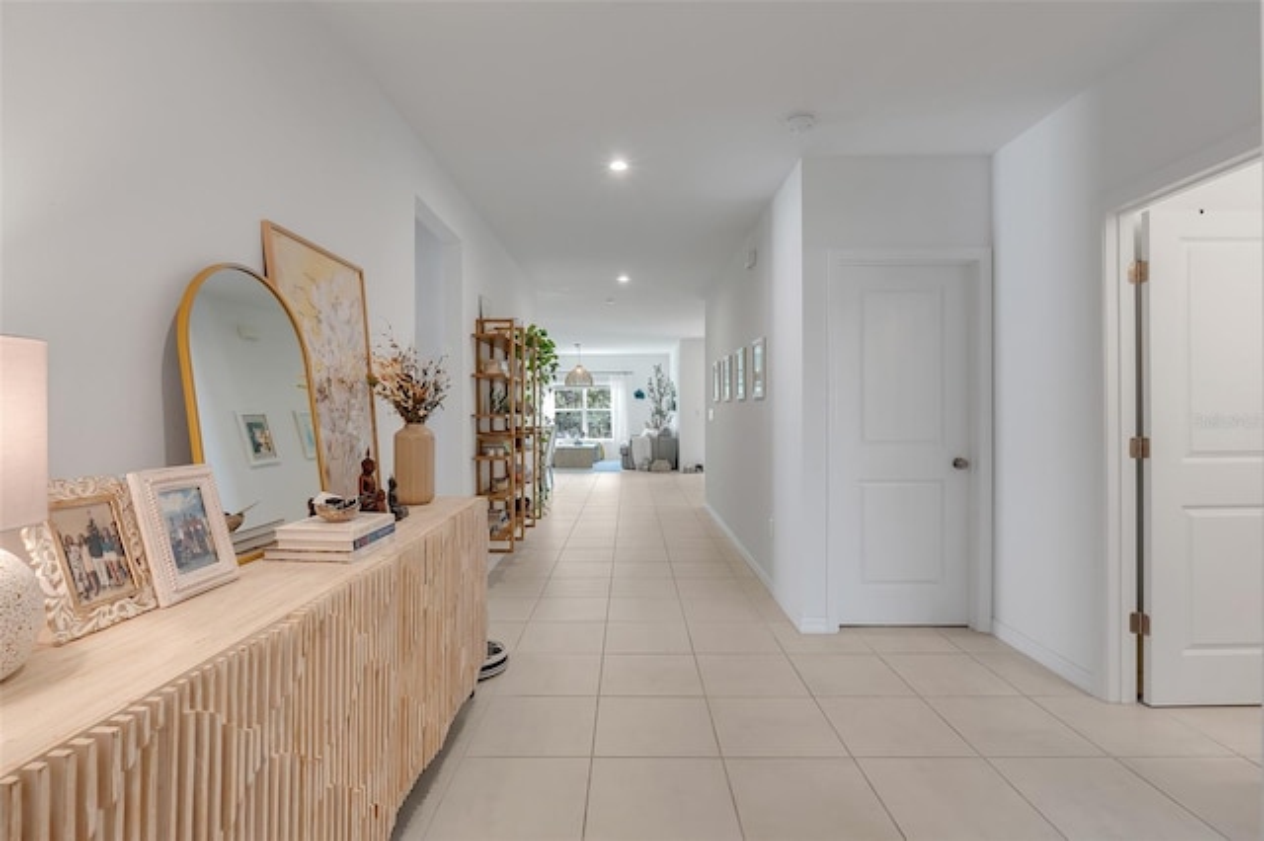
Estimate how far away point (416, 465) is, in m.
2.549
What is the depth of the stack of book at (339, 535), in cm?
164.5
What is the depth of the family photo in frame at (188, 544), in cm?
131.7
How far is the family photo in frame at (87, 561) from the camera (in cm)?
113.0
